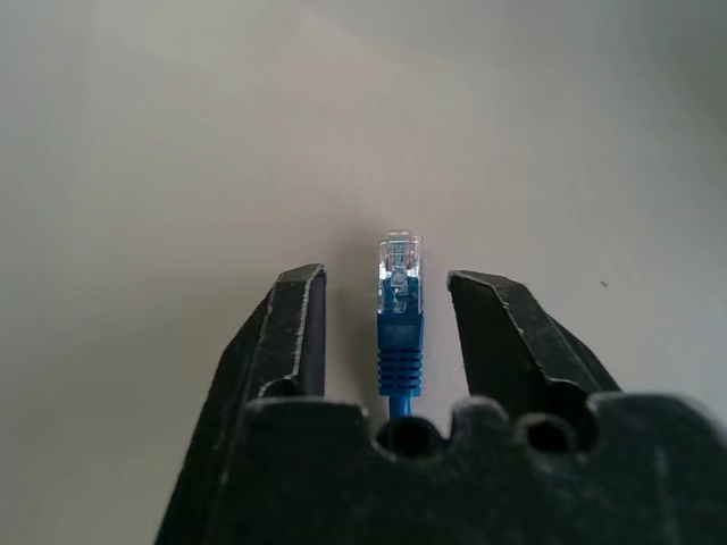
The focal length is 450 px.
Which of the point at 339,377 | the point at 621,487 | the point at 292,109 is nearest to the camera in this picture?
the point at 621,487

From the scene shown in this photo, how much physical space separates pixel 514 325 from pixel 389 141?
0.076 meters

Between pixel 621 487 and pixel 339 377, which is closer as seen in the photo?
pixel 621 487

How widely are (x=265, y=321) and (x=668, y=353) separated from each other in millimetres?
101

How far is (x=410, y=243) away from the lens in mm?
113

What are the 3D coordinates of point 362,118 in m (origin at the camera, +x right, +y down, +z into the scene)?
(0.002, -0.045, 0.133)

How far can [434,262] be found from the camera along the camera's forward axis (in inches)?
4.65

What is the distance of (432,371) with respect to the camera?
0.110 meters

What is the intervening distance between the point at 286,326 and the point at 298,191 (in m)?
0.059

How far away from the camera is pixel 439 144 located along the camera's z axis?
0.430 feet

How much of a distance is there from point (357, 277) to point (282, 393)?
0.055m

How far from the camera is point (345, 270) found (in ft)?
0.379

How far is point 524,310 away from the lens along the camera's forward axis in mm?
76

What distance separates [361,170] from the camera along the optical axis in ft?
0.418

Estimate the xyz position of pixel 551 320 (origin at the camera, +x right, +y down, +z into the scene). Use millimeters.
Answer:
(32, 8, 73)

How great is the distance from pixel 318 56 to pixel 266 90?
0.020 meters

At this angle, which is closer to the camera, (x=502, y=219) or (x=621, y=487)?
(x=621, y=487)

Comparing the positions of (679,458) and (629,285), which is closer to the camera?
(679,458)

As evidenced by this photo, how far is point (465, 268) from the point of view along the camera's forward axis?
0.385 ft

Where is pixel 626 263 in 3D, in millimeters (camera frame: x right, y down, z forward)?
(72, -2, 119)

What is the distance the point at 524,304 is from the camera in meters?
0.079

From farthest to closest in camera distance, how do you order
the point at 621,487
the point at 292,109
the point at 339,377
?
the point at 292,109, the point at 339,377, the point at 621,487
